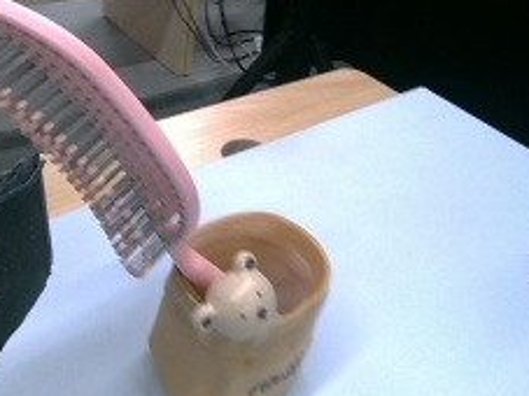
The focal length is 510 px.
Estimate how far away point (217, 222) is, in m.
0.259
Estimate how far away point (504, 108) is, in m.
1.293
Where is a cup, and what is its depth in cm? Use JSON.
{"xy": [224, 378], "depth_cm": 22.5}
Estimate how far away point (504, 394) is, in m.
0.287
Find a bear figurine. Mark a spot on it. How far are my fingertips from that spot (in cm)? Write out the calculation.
Where the fingertips would meet: at (281, 173), depth ~ 11.4 cm
Bear figurine: at (236, 313), depth ~ 19.3 cm
Forward = object depth - fingertip depth = 19.3 - 11.4 = 7.9 cm
Right of the fingertips ~ -1.0 cm
Down from the fingertips ~ 5.9 cm
Straight-line distance = sqrt(forward**2 + right**2 + down**2) = sqrt(7.9**2 + (-1.0)**2 + 5.9**2) = 9.9 cm
